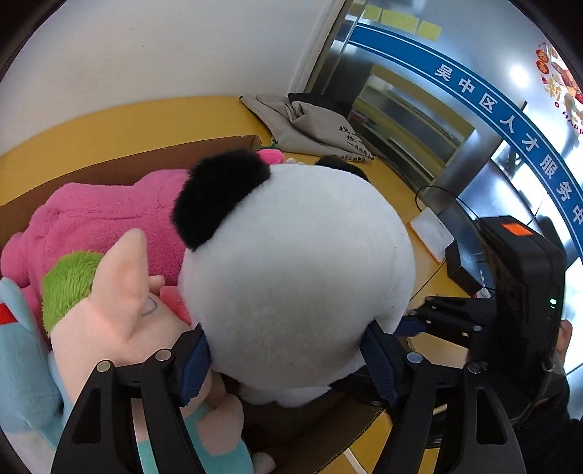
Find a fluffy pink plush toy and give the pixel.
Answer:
(106, 215)

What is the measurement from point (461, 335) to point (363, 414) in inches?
3.87

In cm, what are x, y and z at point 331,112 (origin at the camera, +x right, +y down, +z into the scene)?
(13.6, -42.5, 59.1)

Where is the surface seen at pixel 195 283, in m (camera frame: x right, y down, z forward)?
(-0.040, 0.014, 0.091)

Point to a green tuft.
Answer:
(70,284)

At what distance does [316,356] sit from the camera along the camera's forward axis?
3.73 inches

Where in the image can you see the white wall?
[164, 47]

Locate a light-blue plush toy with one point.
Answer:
(22, 365)

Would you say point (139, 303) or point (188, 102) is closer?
point (139, 303)

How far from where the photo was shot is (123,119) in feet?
1.241

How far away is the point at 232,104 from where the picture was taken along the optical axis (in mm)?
567

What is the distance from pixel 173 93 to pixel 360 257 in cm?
74.3

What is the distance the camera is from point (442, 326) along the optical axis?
13.1 centimetres

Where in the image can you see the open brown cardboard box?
[120, 160]

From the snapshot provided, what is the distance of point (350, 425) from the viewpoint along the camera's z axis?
13.1 centimetres

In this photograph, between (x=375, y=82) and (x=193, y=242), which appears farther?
(x=375, y=82)

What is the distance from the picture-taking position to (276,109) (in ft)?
1.745

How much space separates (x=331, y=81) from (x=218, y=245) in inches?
36.82

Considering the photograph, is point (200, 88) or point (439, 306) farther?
point (200, 88)

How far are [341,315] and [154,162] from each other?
0.853 ft

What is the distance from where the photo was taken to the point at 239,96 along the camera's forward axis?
63.4cm

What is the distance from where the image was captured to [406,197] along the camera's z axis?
1.778 feet
